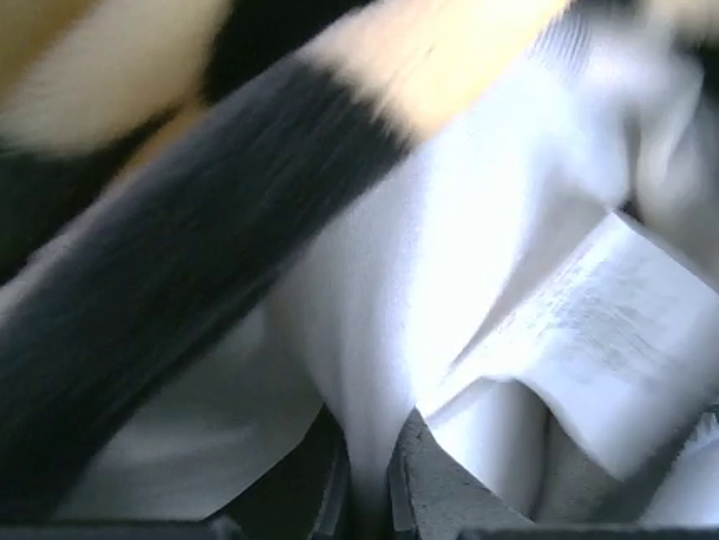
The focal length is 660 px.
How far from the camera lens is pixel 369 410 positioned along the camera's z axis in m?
0.113

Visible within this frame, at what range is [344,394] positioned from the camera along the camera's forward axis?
114mm

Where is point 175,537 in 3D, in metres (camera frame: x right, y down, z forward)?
(-0.010, 0.014, 0.033)

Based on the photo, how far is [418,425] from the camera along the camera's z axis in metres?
0.115

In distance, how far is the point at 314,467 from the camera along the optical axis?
0.096 meters

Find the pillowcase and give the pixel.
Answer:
(401,274)

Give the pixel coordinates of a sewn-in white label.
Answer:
(627, 334)

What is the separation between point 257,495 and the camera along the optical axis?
8.6cm

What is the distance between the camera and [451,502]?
0.082m

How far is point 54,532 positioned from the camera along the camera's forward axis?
0.034m

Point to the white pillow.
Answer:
(426, 249)

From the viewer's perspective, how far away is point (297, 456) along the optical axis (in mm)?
100

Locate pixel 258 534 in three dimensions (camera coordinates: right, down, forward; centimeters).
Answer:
(-1.1, 2.9, 7.1)
